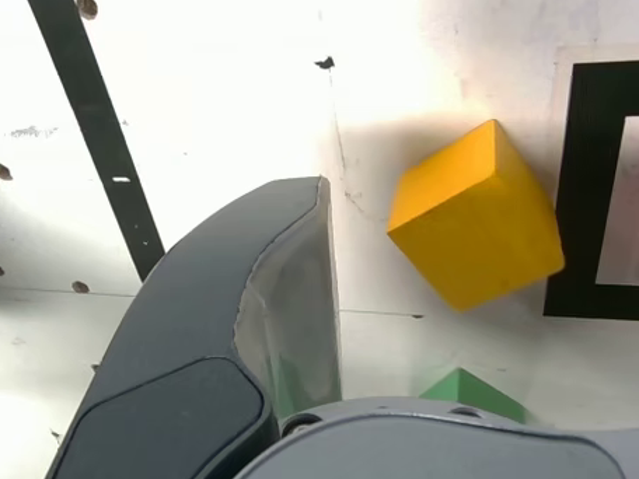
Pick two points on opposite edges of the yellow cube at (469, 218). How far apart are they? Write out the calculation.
Real size ≈ 5.5 cm
Edges: (430, 156), (514, 289)
Apparent size = sqrt((514 - 430)^2 + (289 - 156)^2) = 157 px
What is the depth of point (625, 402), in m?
0.248
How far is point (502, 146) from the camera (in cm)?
17.7
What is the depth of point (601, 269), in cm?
21.2
